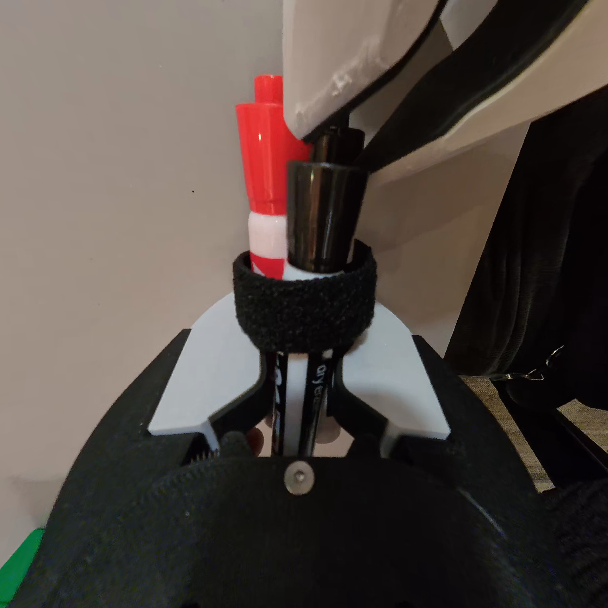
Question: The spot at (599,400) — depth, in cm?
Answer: approx. 22.4cm

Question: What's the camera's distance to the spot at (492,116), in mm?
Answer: approx. 46mm

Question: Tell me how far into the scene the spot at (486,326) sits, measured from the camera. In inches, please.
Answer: approx. 9.0in

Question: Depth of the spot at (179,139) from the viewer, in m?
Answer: approx. 0.113m

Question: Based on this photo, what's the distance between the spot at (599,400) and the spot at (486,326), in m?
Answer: approx. 0.115m

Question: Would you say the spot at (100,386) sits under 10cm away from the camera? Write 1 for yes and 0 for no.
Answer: 0

